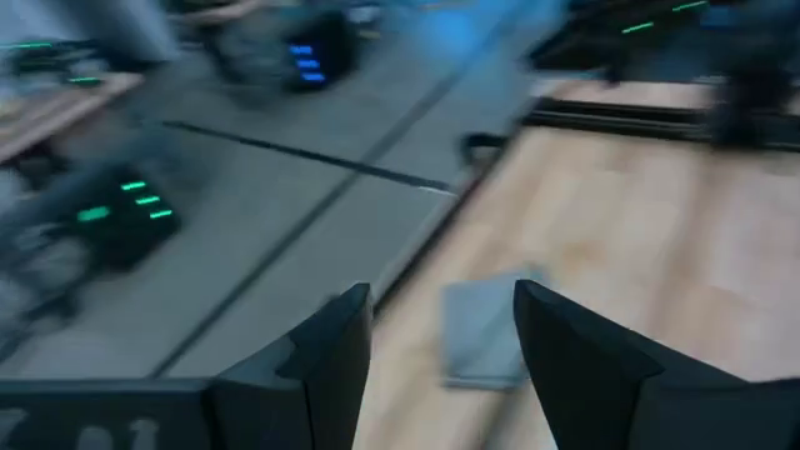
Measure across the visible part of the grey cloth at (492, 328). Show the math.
Actual size ≈ 15.6 cm
Edges: (490, 389), (494, 278)
Size in pixels = √((494 − 490)² + (389 − 278)²) = 111 px
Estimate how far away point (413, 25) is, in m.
4.054
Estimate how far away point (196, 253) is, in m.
2.337
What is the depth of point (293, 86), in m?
3.703
